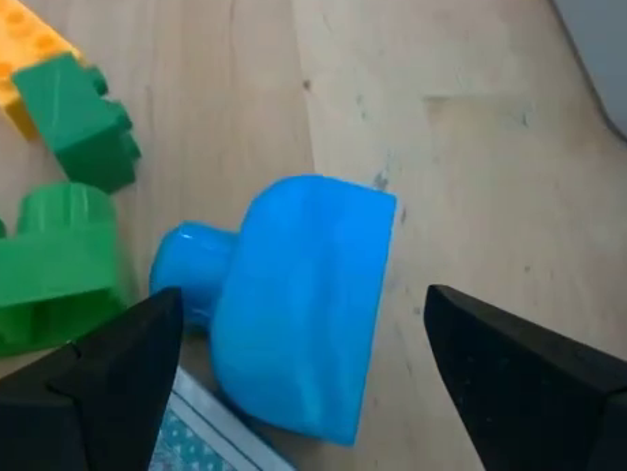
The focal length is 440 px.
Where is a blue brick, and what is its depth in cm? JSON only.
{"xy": [300, 314], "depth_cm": 10.2}
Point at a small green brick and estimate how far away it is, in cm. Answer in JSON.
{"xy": [82, 123], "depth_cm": 12.2}
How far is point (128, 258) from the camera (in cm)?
13.7
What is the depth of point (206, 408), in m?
0.106
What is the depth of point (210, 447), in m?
0.103
